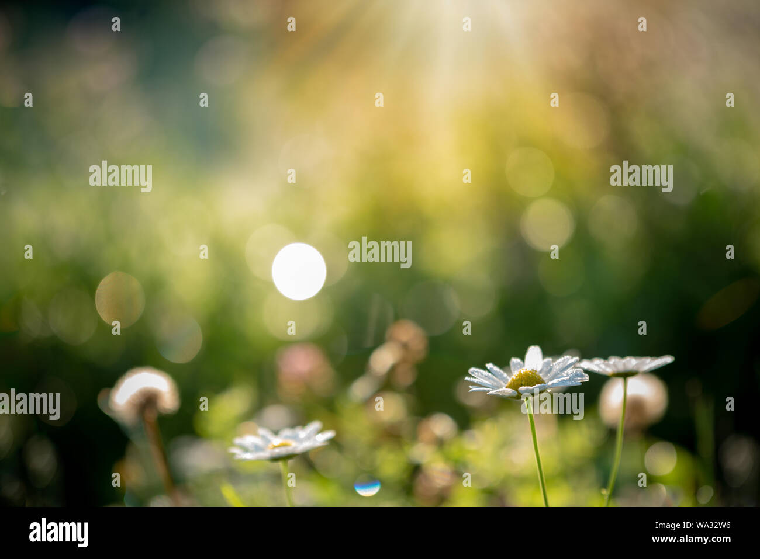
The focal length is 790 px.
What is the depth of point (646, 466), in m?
0.418
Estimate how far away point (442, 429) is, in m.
0.383
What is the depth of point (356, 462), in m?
0.425
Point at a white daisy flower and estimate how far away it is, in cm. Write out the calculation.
Pixel: (527, 376)
Edges: (464, 379), (584, 373)
Apparent size = √((584 - 464)² + (379 - 373)²) = 120 px
Real size ≈ 4.4 cm
Distance from the camera = focal length × real size / apparent size = 790 × 4.4 / 120 = 29.0 cm
